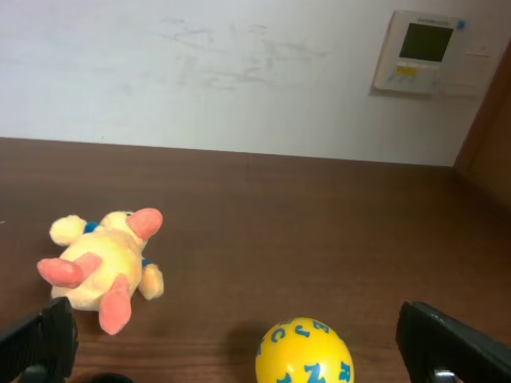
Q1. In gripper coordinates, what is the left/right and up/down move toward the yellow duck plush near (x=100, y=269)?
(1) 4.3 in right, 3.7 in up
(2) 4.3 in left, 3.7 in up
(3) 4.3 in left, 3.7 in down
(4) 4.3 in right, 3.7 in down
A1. 3

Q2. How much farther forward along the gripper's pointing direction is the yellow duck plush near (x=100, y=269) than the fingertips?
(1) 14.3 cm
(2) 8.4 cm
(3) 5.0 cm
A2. 1

